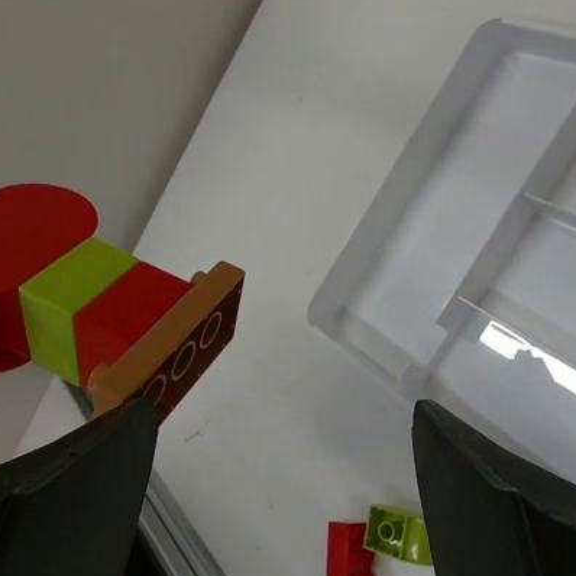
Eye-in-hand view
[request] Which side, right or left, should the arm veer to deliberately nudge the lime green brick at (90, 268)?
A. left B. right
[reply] A.
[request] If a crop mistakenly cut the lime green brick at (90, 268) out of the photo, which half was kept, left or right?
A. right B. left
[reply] A.
